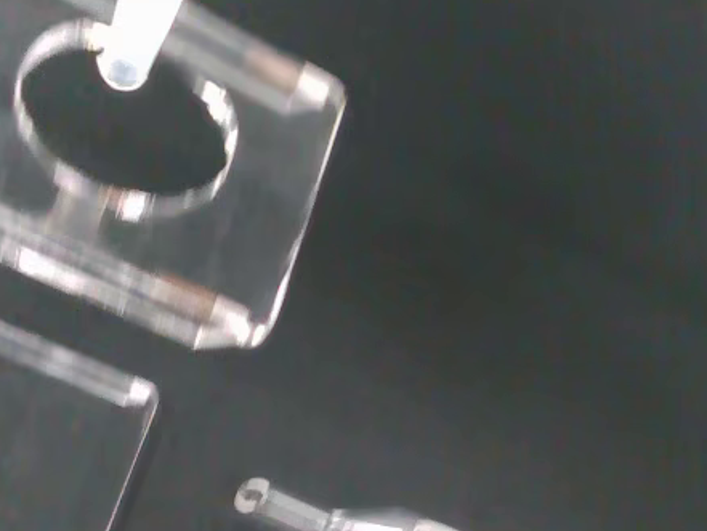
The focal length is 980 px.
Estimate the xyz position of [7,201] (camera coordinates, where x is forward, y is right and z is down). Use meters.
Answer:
(0.193, -0.068, -0.013)

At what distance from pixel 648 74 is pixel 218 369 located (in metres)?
0.408

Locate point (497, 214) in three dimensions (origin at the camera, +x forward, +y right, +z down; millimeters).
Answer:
(535, 78, -28)

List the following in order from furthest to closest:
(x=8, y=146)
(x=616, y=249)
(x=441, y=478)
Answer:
(x=616, y=249)
(x=441, y=478)
(x=8, y=146)

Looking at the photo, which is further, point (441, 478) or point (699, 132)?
point (699, 132)

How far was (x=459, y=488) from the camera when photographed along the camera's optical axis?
0.427m

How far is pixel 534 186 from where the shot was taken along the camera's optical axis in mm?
560

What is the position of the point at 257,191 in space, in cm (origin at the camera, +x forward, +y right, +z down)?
(21.8, -2.1, -1.6)

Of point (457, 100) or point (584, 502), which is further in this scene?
point (457, 100)

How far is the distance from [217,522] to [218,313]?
193 millimetres

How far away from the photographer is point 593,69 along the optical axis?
25.56 inches

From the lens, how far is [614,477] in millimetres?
470

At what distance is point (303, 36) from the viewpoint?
1.783 ft

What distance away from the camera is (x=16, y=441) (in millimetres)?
352

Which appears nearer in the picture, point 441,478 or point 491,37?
point 441,478

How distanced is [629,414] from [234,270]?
34.2 centimetres

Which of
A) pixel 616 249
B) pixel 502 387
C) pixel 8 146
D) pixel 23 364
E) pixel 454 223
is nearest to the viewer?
pixel 8 146

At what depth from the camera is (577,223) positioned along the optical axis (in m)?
0.559

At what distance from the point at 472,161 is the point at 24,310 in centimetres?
26.7

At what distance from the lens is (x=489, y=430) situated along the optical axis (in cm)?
45.2

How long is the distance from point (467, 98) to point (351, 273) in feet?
0.536

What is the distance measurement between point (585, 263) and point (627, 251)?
0.119ft

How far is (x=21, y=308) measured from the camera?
1.256ft
